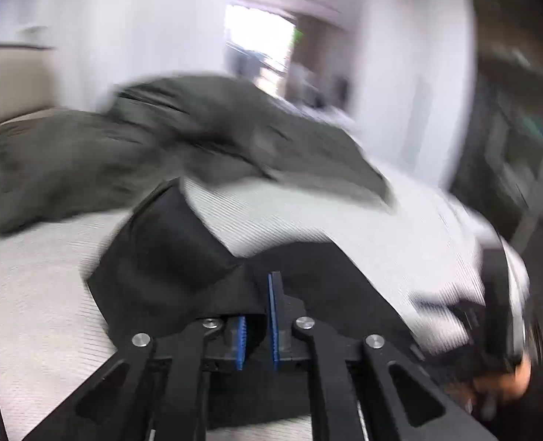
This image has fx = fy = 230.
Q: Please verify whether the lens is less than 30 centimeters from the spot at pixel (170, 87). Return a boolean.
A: False
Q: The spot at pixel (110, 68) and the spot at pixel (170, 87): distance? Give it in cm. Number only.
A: 135.4
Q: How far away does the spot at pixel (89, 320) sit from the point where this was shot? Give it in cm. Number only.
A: 20.4
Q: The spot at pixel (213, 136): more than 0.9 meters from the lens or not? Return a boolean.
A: False
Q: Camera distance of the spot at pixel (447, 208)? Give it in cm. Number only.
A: 72.0
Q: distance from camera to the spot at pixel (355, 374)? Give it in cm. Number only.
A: 6.3
